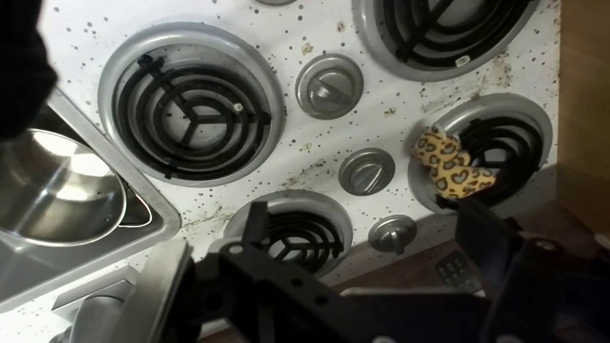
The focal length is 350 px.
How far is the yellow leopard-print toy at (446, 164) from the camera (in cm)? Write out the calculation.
Physical span: about 6.0 cm
Endpoints: (419, 138), (475, 193)
Apparent span = sqrt((475 - 419)^2 + (193 - 138)^2) = 78 px
Depth = focal length * physical span / apparent span = 350 * 6.0 / 78 = 26.9 cm
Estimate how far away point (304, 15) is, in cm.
24.1
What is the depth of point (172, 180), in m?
0.295
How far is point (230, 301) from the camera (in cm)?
10.1
